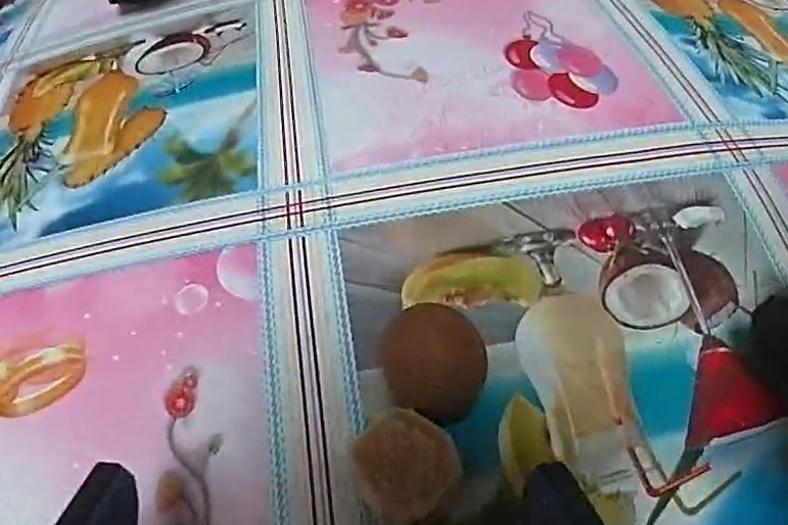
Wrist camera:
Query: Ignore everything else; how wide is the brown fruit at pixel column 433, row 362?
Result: 0.025 metres
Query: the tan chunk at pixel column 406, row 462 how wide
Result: 0.022 metres
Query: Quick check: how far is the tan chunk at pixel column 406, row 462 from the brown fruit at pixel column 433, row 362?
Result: 0.022 metres
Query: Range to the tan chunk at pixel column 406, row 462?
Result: 0.124 metres
